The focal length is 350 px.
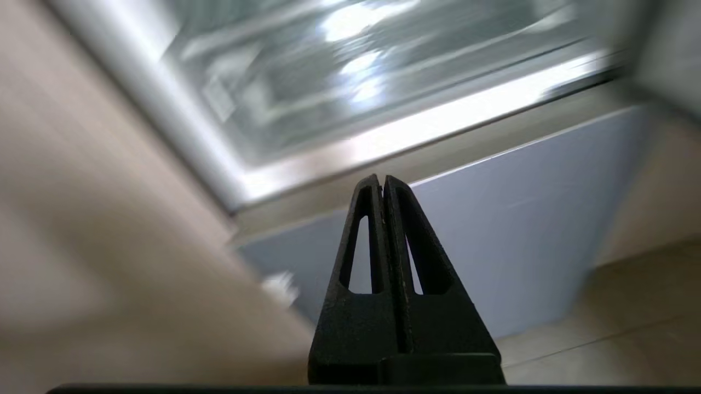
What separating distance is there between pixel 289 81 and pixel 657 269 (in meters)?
1.234

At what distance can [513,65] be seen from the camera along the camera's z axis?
1.561 feet

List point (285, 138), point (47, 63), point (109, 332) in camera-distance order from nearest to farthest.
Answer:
1. point (47, 63)
2. point (285, 138)
3. point (109, 332)

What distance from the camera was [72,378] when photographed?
831 mm

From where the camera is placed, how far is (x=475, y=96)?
0.478 meters

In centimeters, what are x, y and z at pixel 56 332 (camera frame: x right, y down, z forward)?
(-58.7, 26.6, 69.4)

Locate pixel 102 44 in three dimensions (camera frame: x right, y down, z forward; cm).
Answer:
(-23.6, -14.5, 33.0)

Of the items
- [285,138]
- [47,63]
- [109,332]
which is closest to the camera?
[47,63]

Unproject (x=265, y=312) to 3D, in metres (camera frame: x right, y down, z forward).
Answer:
(-0.198, 0.262, 0.807)

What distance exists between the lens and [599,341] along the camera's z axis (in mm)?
985

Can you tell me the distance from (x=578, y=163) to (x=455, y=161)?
19.5 centimetres

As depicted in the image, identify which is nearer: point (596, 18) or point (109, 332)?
point (596, 18)

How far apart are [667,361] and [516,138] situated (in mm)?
908

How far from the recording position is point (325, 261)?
55.3 centimetres

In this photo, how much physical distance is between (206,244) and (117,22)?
37.0 centimetres

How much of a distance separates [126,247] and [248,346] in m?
0.470

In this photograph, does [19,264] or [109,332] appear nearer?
[19,264]

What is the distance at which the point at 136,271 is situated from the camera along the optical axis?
2.011ft

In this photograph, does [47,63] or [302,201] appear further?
[302,201]

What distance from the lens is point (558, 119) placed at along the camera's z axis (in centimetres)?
47.5

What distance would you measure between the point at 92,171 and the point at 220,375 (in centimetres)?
79.0

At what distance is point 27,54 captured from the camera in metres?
0.336

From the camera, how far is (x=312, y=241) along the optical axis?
512 mm
